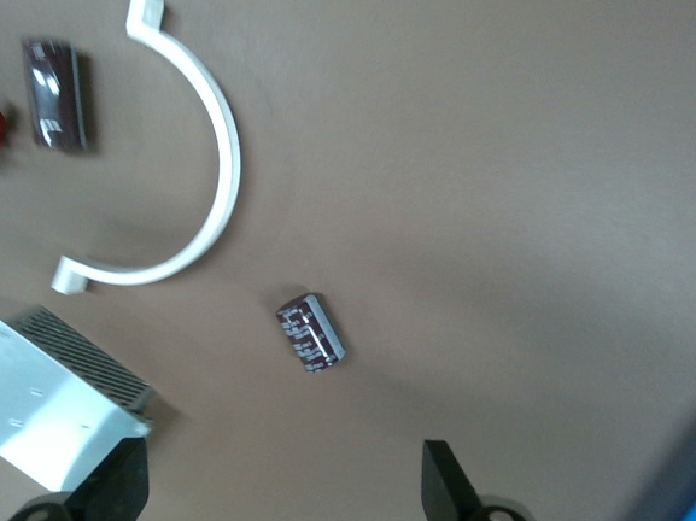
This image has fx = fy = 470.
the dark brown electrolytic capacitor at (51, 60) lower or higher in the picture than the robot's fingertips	higher
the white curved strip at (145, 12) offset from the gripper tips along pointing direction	12.3 centimetres
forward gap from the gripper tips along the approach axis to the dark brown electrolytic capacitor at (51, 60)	13.3 centimetres
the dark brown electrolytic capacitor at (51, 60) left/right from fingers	14.9 centimetres to the left
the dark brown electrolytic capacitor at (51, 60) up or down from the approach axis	up
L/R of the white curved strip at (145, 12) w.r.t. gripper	left
